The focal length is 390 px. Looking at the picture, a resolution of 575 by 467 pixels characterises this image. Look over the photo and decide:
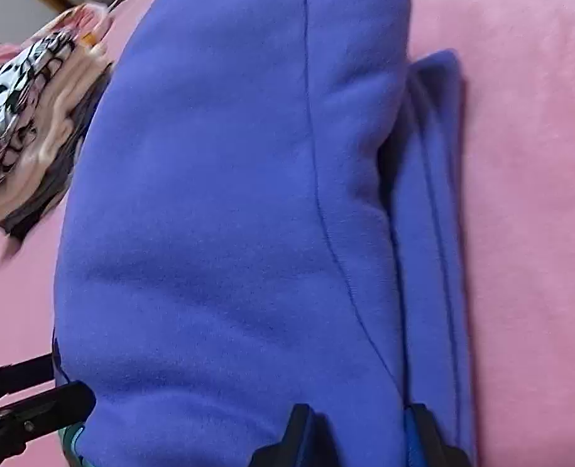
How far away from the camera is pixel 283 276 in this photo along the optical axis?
137mm

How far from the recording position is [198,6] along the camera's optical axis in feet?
0.561

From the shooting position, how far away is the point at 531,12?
0.195 meters

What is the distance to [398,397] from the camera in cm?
11.1

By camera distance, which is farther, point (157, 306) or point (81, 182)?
point (81, 182)

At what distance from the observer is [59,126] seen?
488mm

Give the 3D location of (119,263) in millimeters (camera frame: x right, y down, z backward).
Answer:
(-76, 10, -162)

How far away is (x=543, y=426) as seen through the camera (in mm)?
112

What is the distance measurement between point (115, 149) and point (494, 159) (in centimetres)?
18.8

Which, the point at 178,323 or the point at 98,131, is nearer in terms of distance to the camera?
the point at 178,323

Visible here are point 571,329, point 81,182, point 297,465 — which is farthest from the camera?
point 81,182

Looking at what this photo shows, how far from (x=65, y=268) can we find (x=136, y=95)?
0.094m

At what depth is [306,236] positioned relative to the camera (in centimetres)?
13.4

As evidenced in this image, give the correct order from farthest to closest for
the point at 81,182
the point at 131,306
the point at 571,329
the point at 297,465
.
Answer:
1. the point at 81,182
2. the point at 131,306
3. the point at 571,329
4. the point at 297,465

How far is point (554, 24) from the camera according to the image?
0.181 metres

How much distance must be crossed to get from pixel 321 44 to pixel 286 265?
0.289ft

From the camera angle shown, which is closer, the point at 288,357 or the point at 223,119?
the point at 288,357

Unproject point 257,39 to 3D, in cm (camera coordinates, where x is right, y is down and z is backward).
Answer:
(-1.6, -8.6, -15.5)

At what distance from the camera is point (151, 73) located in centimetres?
17.7

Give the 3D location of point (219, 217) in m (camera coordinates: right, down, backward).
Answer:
(-0.026, -0.007, -0.147)

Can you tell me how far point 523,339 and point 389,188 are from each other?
0.274 ft

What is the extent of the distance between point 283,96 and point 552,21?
0.193 m

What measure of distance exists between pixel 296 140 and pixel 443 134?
0.076 metres
